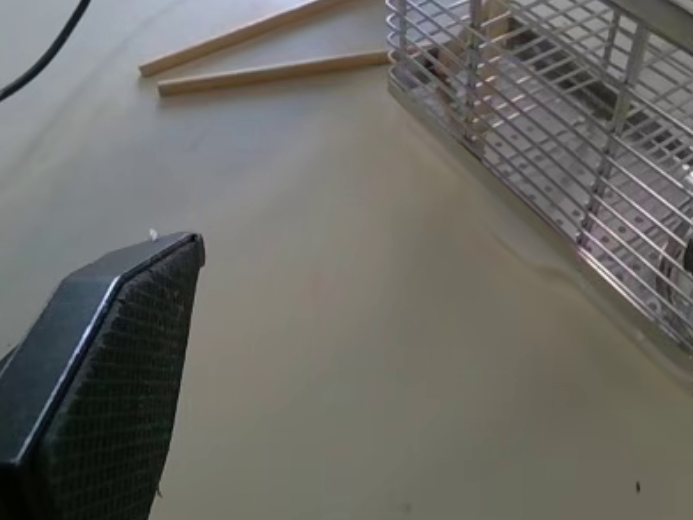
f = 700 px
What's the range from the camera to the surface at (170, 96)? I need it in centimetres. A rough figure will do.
39
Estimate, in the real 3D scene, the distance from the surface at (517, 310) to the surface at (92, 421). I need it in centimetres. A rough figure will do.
24
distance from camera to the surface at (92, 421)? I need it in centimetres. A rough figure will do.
7
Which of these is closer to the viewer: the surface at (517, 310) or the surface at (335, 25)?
surface at (517, 310)
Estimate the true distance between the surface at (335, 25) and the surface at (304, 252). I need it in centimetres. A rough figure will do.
17
